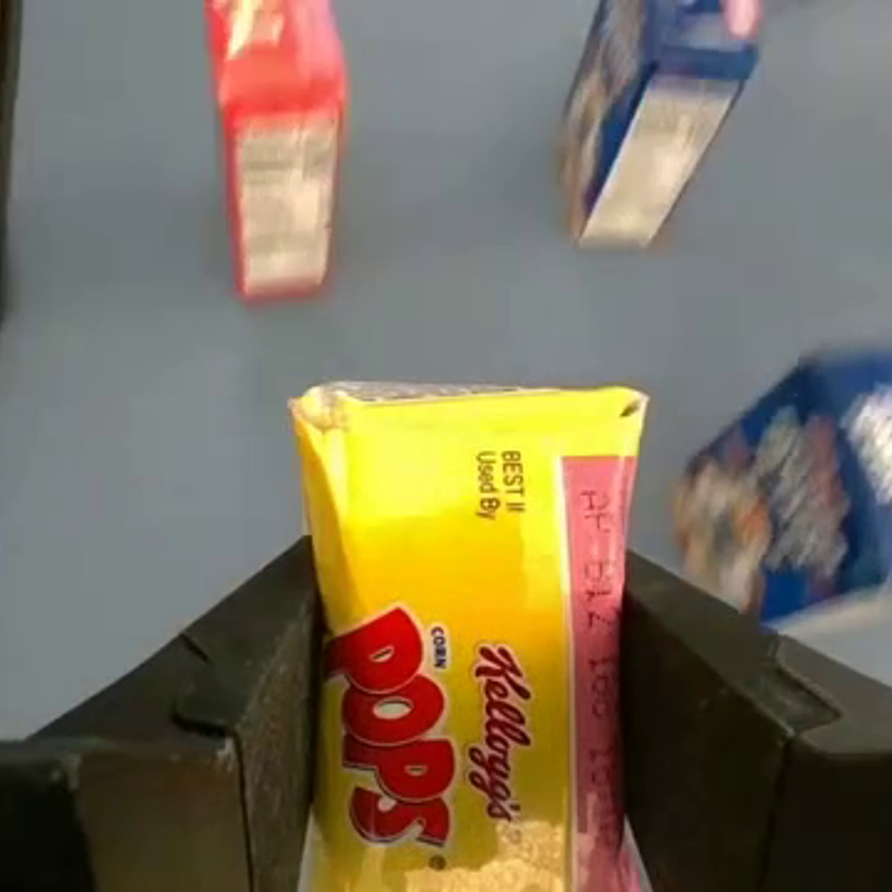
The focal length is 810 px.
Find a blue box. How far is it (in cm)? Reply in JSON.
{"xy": [838, 499], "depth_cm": 23.5}
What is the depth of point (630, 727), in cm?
8.7
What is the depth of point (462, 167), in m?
0.40
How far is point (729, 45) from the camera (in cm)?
29.7
